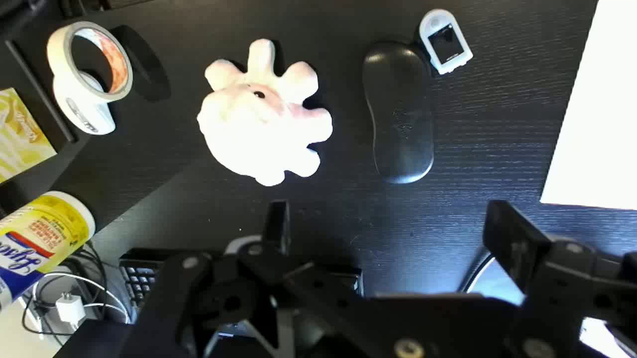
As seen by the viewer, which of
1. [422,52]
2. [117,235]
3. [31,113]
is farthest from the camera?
[117,235]

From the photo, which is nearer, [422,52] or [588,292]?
[588,292]

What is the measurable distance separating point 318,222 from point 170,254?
303mm

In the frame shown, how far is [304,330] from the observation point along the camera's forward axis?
0.336 ft

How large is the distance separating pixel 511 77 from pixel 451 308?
37.8 cm

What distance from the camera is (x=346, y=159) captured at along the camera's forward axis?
489 mm

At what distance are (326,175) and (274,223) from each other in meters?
0.372

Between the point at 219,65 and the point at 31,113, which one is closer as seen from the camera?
the point at 219,65

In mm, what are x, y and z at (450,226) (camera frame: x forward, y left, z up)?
(504, -179, -65)

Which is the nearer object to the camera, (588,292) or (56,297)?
(588,292)

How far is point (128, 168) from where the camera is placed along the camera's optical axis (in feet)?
1.891

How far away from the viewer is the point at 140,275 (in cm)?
67.8

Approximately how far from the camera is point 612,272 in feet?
0.371

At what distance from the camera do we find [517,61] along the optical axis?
388mm

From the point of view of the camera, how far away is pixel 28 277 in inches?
20.54

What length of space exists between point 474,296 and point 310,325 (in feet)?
0.148

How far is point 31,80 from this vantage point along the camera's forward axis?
0.516 m

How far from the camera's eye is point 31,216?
56.0cm

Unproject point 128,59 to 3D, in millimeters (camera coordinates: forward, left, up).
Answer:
(467, 247, 155)

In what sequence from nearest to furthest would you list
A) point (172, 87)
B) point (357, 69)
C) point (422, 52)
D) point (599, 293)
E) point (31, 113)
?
point (599, 293) < point (422, 52) < point (357, 69) < point (172, 87) < point (31, 113)

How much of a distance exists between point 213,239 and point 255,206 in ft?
0.378

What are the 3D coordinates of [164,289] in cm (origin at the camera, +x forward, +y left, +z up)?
(9.7, 4.1, -2.9)

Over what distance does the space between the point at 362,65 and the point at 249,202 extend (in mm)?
282
